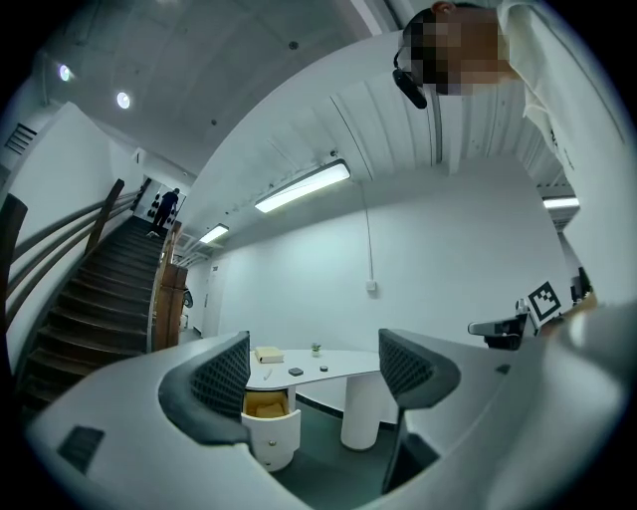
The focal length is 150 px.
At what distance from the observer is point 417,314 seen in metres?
1.065

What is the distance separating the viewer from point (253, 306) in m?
2.266

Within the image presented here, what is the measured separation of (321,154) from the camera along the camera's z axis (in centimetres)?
143.7

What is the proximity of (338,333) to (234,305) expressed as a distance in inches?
85.80

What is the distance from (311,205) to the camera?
2.197m

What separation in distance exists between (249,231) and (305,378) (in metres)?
3.048

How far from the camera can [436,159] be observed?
1.256 metres

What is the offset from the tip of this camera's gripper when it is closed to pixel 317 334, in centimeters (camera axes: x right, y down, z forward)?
(-0.9, 79.3, 140.9)

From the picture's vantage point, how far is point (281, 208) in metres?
2.440

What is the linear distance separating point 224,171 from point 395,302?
220.2 centimetres

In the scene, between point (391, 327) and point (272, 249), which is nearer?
point (391, 327)

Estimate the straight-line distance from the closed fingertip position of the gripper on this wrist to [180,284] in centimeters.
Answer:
121.9

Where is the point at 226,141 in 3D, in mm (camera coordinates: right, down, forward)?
(-825, -1044, 1046)

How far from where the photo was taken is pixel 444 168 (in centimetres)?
123.3

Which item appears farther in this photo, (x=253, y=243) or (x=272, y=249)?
(x=253, y=243)

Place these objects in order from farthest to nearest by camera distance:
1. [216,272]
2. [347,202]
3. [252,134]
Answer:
[216,272] > [347,202] > [252,134]

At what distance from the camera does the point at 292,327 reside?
1.729m

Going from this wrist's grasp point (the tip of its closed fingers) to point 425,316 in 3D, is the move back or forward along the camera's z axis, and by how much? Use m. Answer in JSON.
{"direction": "forward", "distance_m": 0.914}

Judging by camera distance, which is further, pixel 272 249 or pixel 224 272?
pixel 224 272

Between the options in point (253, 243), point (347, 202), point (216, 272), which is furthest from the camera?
point (216, 272)

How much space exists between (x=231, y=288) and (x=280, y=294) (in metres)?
1.523

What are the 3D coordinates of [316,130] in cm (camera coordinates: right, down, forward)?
(-1.0, -118.9, 117.8)

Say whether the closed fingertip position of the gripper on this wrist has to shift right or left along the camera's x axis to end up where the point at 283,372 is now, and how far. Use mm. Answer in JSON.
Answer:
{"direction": "left", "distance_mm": 202}

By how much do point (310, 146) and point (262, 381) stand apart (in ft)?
6.291

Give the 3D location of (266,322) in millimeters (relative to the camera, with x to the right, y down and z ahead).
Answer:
(-736, 958, 2010)

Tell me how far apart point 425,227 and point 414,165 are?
0.805 meters

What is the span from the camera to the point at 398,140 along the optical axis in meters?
1.167
